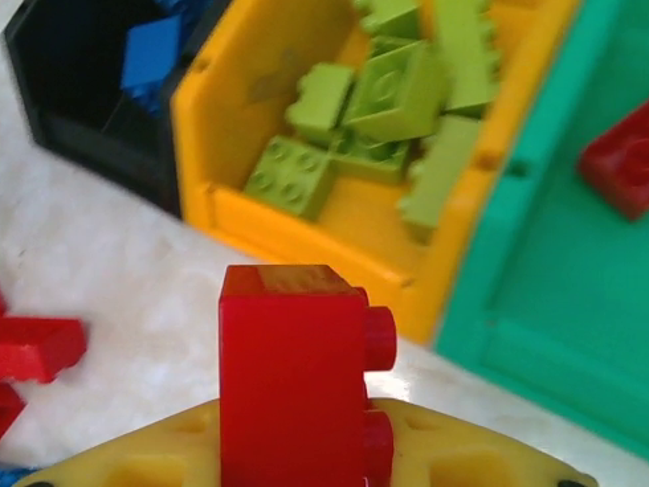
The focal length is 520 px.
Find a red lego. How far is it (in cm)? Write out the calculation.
Location: (290, 398)
Endpoints: (220, 403), (370, 403)
Span in pixels = 370 - 220 = 150 px
True span ≈ 1.9 cm
Depth = focal length × true span / span in pixels = 520 × 1.9 / 150 = 6.6 cm
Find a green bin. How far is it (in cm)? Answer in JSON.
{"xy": [578, 291], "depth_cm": 20.4}
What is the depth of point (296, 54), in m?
0.238
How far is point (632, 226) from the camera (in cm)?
20.4
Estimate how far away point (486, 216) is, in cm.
14.9
